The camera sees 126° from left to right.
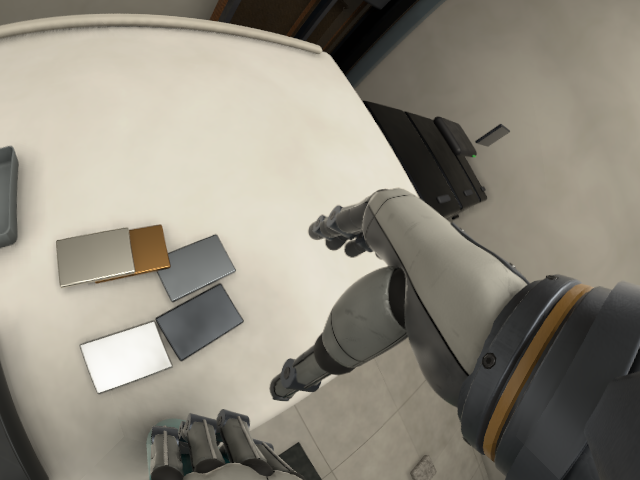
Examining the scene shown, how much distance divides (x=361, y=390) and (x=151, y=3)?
95.83 inches

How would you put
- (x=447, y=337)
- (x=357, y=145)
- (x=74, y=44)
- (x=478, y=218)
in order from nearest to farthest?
(x=447, y=337), (x=74, y=44), (x=357, y=145), (x=478, y=218)

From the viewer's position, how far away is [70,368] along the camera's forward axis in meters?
0.211

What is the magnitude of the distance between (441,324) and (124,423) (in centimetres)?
34.0

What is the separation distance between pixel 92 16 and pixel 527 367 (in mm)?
786

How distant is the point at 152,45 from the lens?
1.456 feet

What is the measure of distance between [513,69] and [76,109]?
1.949 m

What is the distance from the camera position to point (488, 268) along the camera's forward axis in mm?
75

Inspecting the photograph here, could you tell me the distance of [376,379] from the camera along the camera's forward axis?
5.168 ft

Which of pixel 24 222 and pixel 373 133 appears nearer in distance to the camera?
pixel 24 222

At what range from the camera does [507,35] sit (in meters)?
1.176

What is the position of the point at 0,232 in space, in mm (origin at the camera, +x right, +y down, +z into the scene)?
(-390, -9, 198)

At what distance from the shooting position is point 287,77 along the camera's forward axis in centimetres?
65.0

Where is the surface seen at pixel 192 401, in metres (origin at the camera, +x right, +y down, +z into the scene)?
(-0.148, 0.188, 0.280)

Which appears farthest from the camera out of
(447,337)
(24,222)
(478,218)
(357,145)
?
(478,218)

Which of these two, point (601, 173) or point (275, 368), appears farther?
point (601, 173)

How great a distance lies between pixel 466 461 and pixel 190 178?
2733 mm

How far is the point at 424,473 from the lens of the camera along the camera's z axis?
4.581 ft

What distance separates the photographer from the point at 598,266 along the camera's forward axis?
1.110 meters

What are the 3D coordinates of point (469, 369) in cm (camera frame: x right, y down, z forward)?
(3.8, 3.3, 6.2)

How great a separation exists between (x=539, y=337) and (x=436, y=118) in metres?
1.412

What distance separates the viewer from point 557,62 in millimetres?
1021

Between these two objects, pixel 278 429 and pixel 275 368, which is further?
pixel 278 429
